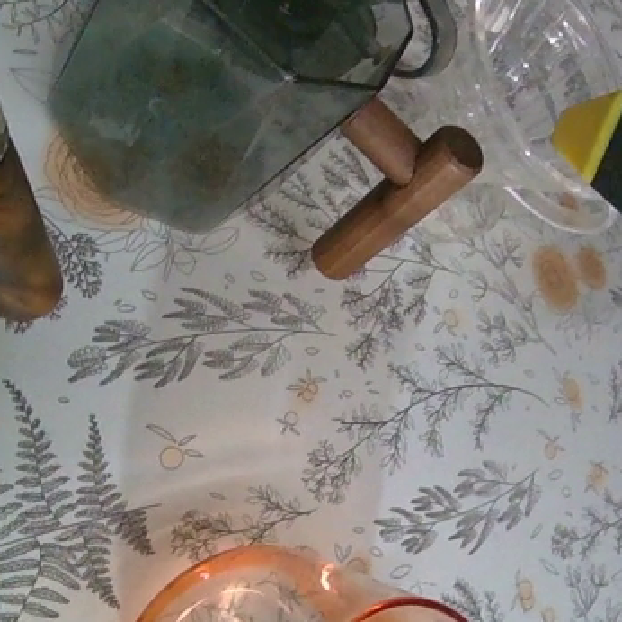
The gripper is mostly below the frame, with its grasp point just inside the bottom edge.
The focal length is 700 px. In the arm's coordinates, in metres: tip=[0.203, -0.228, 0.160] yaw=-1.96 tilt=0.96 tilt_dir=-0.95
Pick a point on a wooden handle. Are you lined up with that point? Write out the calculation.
Wooden handle: pixel (390, 209)
Spot straight below the gripper: (41, 609)
Gap right in the picture ≈ 0.084 m
Gap up in the picture ≈ 0.130 m
Picture right, in the arm's axes = (cos(yaw), sin(yaw)) = (cos(-1.96), sin(-1.96)) = (-0.379, -0.925)
Picture up, in the arm's axes = (-sin(yaw), cos(yaw)) = (0.925, -0.379)
Move = gap right × picture right + gap up × picture up = 0.084 × (-0.379, -0.925) + 0.130 × (0.925, -0.379) = (0.088, -0.127) m
New position = tip + move = (0.203, -0.228) + (0.088, -0.127) = (0.291, -0.355) m
Length of the move = √(0.088² + (-0.127)²) = 0.155 m
Lined up (within 0.02 m)? 0.155 ≥ 0.02, so no
